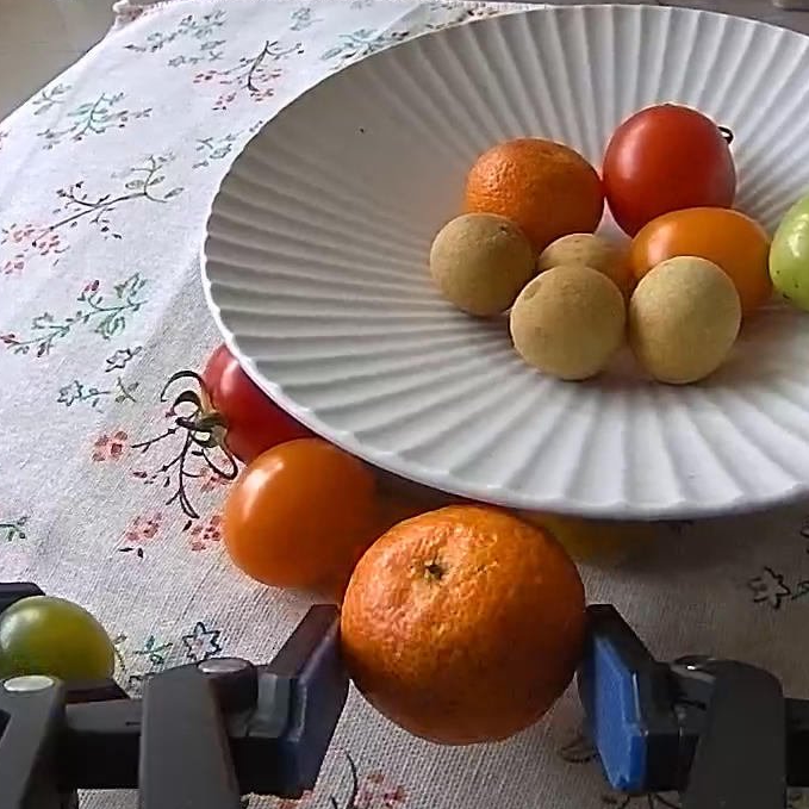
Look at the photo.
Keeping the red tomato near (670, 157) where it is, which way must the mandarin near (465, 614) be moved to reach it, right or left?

Right.

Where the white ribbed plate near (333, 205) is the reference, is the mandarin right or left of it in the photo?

Right.

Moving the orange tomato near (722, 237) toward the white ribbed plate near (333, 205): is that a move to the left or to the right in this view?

Left.

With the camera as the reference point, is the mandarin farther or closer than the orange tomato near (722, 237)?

Closer.

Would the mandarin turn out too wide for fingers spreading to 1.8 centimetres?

Yes.

